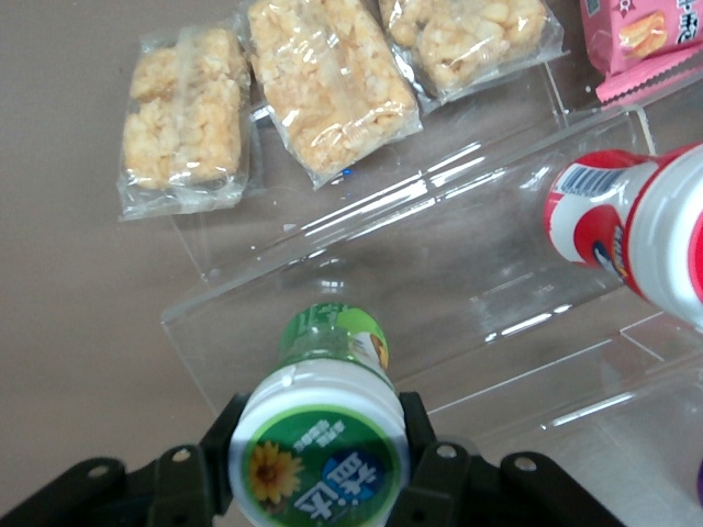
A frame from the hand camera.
depth to the green gum at (323,435): 11.8 cm.
point (672,376) camera distance: 22.8 cm.
distance camera to point (464,137): 26.3 cm.
measured depth of point (49,180): 27.6 cm.
